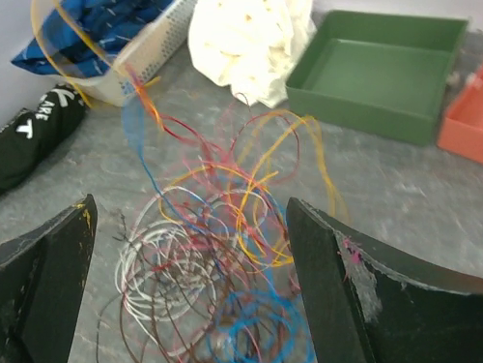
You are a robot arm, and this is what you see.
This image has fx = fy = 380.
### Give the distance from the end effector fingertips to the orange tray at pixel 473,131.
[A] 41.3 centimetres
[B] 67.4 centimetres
A

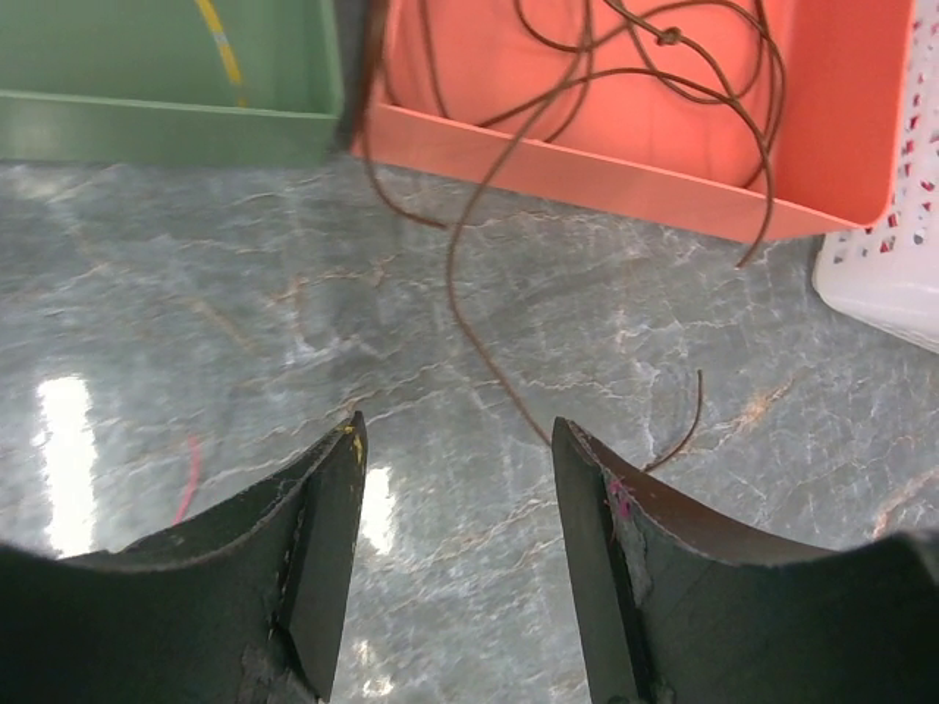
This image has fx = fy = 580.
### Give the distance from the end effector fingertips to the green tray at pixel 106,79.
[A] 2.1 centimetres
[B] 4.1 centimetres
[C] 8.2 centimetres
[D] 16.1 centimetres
D

